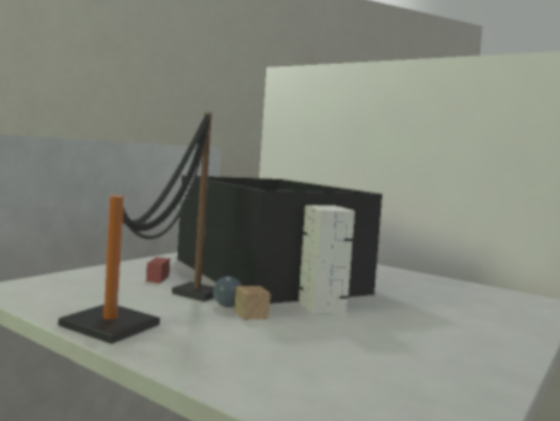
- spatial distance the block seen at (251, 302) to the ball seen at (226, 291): 2.3 inches
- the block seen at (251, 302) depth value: 36.6 inches
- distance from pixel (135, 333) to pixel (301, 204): 16.3 inches
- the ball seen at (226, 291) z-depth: 37.9 inches
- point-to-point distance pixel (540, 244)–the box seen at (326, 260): 25.1 inches
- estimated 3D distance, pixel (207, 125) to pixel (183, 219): 14.9 inches
